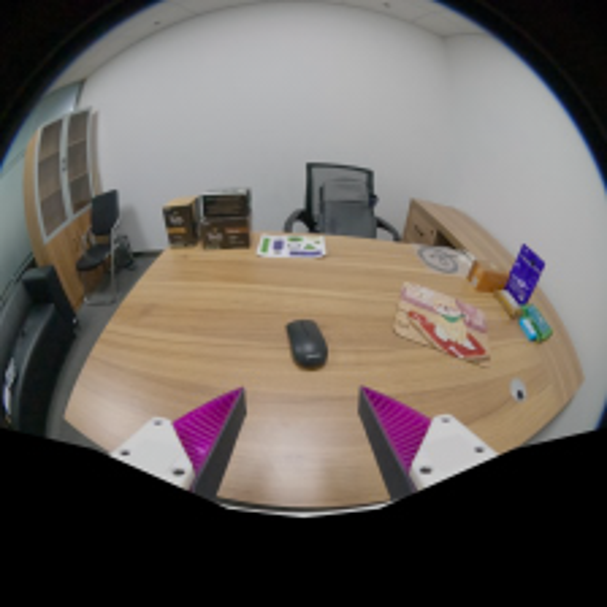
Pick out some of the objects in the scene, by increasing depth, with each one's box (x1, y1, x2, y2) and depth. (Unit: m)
- black computer mouse: [287, 320, 328, 369]; 0.389 m
- illustrated placemat: [393, 282, 490, 366]; 0.469 m
- orange cardboard box: [469, 260, 509, 293]; 0.561 m
- brown and black box: [163, 195, 198, 247]; 0.599 m
- brown and black box: [198, 187, 249, 249]; 0.612 m
- black office chair: [285, 163, 401, 241]; 1.225 m

